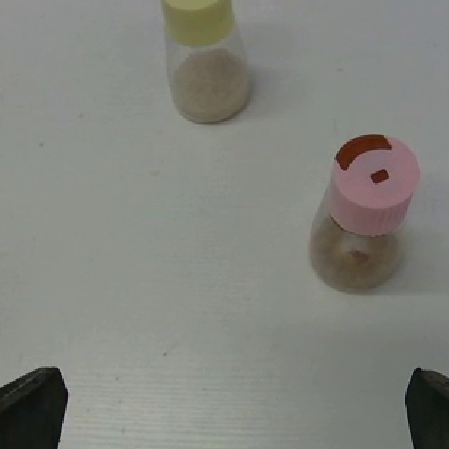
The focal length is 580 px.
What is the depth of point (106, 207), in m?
0.428
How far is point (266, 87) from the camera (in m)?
0.453
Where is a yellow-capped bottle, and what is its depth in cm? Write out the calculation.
Position in the image: (205, 58)
Edge pixels: (166, 46), (237, 31)
Span in pixels = sqrt((237 - 166)**2 + (46 - 31)**2) = 73 px
Physical span ~ 4.9 cm
Distance = focal length * physical span / span in pixels = 580 * 4.9 / 73 = 38.9 cm
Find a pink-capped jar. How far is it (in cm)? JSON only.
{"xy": [355, 250], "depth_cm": 34.4}
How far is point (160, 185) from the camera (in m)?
0.431
